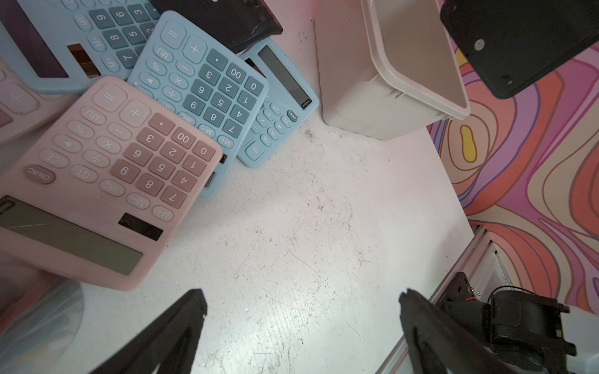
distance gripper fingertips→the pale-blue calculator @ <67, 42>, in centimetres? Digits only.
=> 28.9
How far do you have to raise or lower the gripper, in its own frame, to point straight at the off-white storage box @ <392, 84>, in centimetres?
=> 7.4 up
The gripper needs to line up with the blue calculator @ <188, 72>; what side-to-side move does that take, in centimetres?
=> 11.4 to the left
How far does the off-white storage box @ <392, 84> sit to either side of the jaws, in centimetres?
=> 10.9 to the right
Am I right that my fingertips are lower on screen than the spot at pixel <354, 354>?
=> no
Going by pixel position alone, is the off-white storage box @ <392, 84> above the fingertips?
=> yes
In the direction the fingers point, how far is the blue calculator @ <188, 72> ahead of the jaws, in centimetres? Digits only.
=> 17.6
